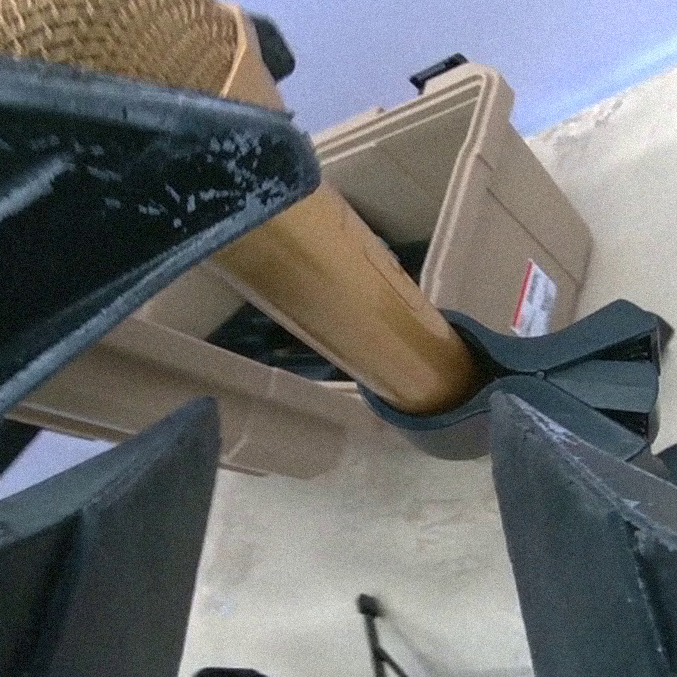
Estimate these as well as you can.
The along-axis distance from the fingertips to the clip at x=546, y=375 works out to 0.04 metres.
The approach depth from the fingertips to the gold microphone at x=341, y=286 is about 0.03 metres.
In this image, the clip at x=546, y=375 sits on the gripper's right.
